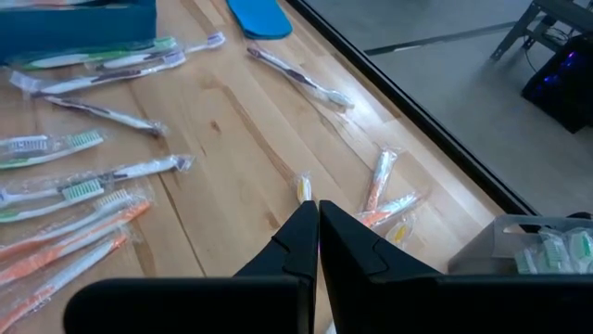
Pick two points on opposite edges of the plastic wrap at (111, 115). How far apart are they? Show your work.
Physical size: about 14.1 cm
Edges: (46, 98), (167, 131)
Apparent size = sqrt((167 - 46)^2 + (131 - 98)^2) = 125 px
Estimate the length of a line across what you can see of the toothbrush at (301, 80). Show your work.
Physical size: about 18.9 cm
Edges: (247, 50), (351, 107)
Apparent size = sqrt((351 - 247)^2 + (107 - 50)^2) = 119 px
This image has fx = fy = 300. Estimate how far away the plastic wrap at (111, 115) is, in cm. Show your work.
Depth = focal length * physical size / apparent size = 300 * 14.1 / 125 = 33.8 cm
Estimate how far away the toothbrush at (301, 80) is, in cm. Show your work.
Depth = focal length * physical size / apparent size = 300 * 18.9 / 119 = 47.6 cm
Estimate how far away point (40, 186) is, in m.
0.281
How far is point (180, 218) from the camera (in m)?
0.296
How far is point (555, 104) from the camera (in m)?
2.187
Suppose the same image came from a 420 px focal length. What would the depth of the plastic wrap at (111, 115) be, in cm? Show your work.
Depth = focal length * physical size / apparent size = 420 * 14.1 / 125 = 47.4 cm
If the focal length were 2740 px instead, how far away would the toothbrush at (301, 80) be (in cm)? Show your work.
Depth = focal length * physical size / apparent size = 2740 * 18.9 / 119 = 435.2 cm
